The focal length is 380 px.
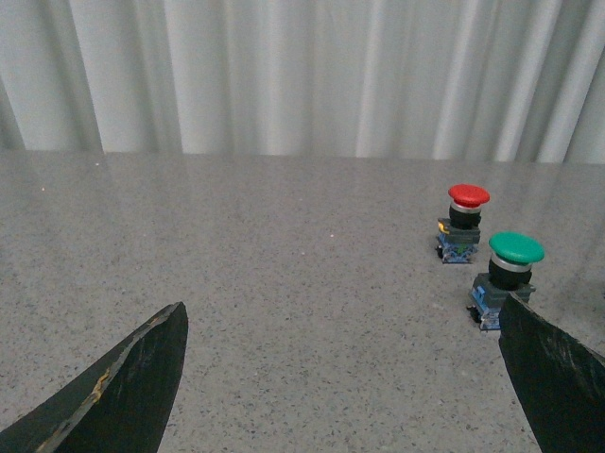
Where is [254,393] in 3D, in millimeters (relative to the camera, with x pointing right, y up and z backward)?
(-32, -107, -250)

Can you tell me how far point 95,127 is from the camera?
69.2 cm

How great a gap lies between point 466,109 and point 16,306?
682 millimetres

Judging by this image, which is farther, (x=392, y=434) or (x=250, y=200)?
(x=250, y=200)

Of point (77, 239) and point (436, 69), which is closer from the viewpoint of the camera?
point (77, 239)

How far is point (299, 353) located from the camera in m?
0.281

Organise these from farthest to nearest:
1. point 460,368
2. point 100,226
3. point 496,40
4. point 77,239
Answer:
point 496,40 > point 100,226 > point 77,239 > point 460,368

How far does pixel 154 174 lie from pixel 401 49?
0.450m

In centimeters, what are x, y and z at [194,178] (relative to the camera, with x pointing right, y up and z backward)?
(-16.9, 8.4, -59.1)

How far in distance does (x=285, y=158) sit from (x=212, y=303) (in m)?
0.412

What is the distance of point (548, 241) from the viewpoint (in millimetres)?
434

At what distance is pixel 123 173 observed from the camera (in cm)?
61.3

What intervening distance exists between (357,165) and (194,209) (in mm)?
299

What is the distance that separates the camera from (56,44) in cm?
63.2

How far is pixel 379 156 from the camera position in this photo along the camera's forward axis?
0.692 m

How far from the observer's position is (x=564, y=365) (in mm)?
76

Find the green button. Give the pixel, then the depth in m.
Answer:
(514,251), 0.275 m

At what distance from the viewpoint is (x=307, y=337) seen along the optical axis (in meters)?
0.296
